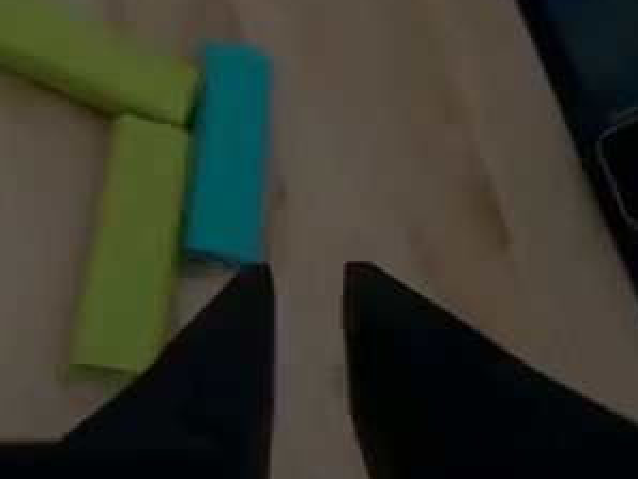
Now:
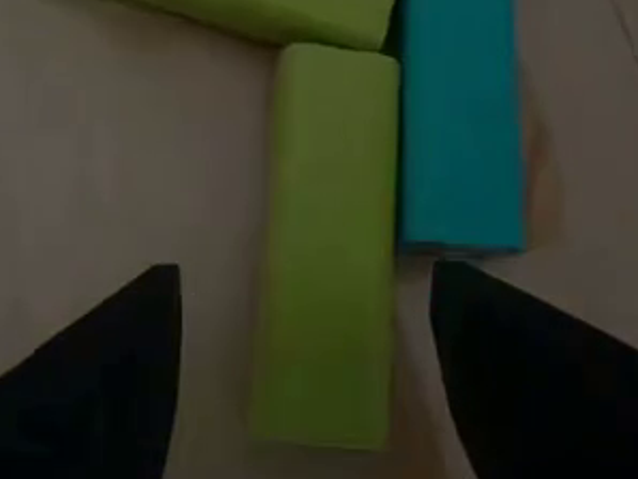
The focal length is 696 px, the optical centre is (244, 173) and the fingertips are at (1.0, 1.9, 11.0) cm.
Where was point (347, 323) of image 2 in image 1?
[139, 295]
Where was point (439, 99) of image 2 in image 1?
[216, 162]
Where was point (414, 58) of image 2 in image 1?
[203, 136]
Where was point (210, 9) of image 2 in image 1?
[70, 86]
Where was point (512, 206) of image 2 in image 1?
[256, 232]
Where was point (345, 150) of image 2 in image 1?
[151, 187]
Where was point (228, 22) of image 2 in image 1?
[80, 96]
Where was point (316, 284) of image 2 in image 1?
[123, 269]
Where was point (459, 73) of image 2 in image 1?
[230, 148]
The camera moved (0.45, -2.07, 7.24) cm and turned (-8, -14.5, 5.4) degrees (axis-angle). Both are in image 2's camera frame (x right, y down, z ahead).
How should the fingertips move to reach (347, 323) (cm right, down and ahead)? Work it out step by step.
Match in image 1: (139, 295)
Lens distortion: small
Corrected for the turn = (139, 295) rotated by (8, 14.5, -5.4) degrees = (324, 197)
Shift in y = 197 − 323 = -126 px
Pixels from centre = 197 − 173 = 24 px
Depth = (focal length × move down − pixels from centre × move ahead) ÷ shift = (696 × (-2.07) − 24 × 7.24) ÷ (-126) = (-1440.72 − 173.76) ÷ (-126) = -1614.48 ÷ (-126) = 12.8 cm
Right of the camera = (x − centre x) × depth ÷ focal length = (347 − 244) × 12.8 ÷ 696 = 1.9 cm
Down from the camera = (y − centre y) × depth ÷ focal length = (323 − 173) × 12.8 ÷ 696 = 2.8 cm
Offset = (right, down, depth) − fingertips = (1.9, 2.8, 12.8) − (1.0, 1.9, 11.0) = (0.9, 0.9, 1.8) cm
Is that point where the fingertips would close? maybe
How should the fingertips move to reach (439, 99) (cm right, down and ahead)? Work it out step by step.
Match in image 1: (216, 162)
Lens distortion: small
Corrected for the turn = (216, 162) rotated by (8, 14.5, -5.4) degrees = (390, 56)
Shift in x = 390 − 439 = -49 px
Pixels from centre = 390 − 244 = 146 px
Depth = (focal length × move right − pixels from centre × move ahead) ÷ shift = (696 × 0.45 − 146 × 7.24) ÷ (-49) = (313.2 − 1057.04) ÷ (-49) = -743.84 ÷ (-49) = 15.2 cm
Right of the camera = (x − centre x) × depth ÷ focal length = (439 − 244) × 15.2 ÷ 696 = 4.3 cm
Down from the camera = (y − centre y) × depth ÷ focal length = (99 − 173) × 15.2 ÷ 696 = -1.6 cm
Offset = (right, down, depth) − fingertips = (4.3, -1.6, 15.2) − (1.0, 1.9, 11.0) = (3.3, -3.5, 4.2) cm
Is that point where the fingertips would close? no
